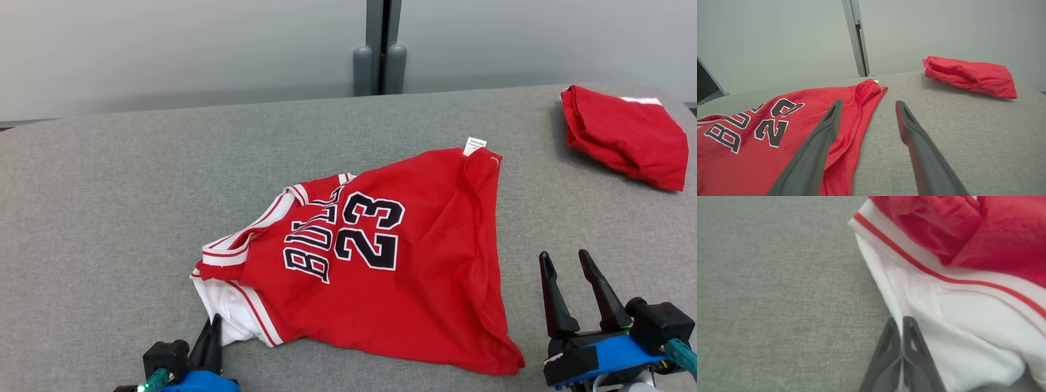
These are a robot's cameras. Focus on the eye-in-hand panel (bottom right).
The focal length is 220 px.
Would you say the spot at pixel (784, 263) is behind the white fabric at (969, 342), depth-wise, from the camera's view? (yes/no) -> yes
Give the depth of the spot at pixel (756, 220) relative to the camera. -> About 17.7 centimetres from the camera.
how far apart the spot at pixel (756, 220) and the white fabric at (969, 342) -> Roughly 17.2 centimetres.
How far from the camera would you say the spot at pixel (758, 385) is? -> The depth is 9.6 centimetres.
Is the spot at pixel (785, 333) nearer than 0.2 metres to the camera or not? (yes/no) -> yes
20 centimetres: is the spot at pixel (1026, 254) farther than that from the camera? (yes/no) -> no
